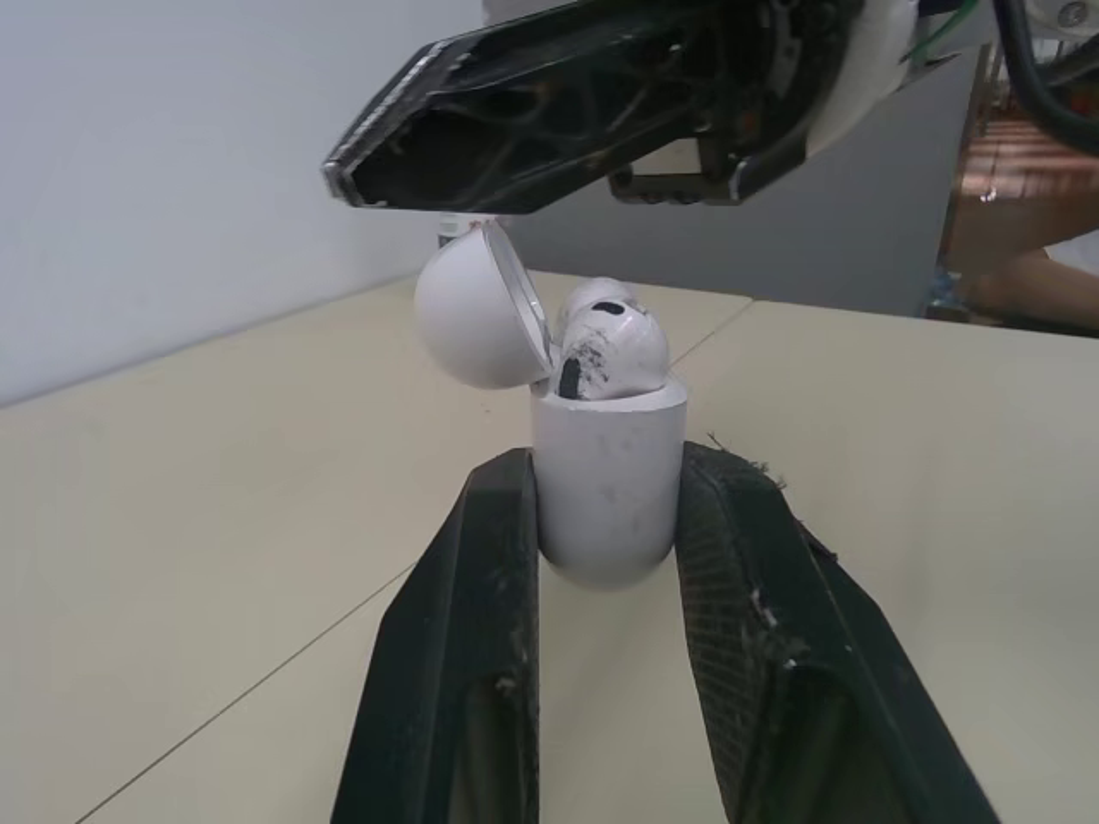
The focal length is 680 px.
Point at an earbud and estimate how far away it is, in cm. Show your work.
Pixel: (612, 344)
Edge pixels: (562, 350), (668, 350)
Size in pixels = 668 - 562 = 106 px
Real size: about 1.3 cm
Depth = focal length * real size / size in pixels = 680 * 1.3 / 106 = 8.3 cm
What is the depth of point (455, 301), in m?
0.084
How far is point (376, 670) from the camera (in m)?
0.062
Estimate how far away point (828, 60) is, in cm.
13.5
